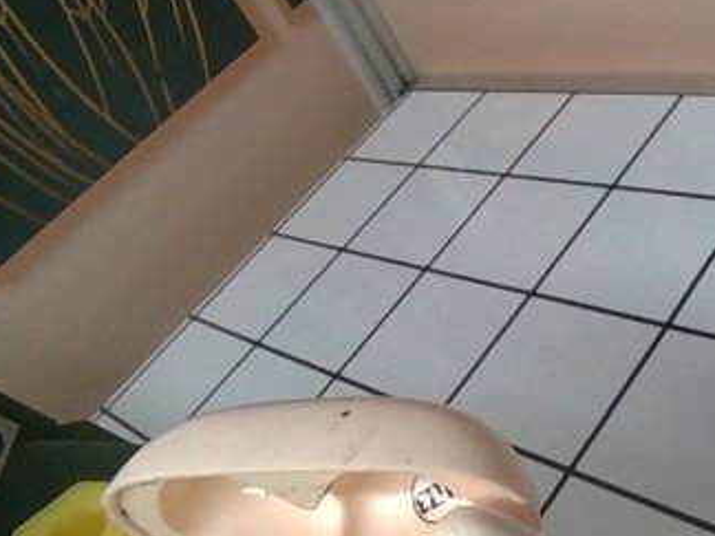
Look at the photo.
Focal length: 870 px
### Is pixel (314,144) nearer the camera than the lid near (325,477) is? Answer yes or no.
No

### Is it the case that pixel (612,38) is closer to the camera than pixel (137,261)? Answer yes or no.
Yes

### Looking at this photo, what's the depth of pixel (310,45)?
About 0.860 metres from the camera.

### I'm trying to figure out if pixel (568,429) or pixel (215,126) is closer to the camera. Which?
Pixel (568,429), it seems.

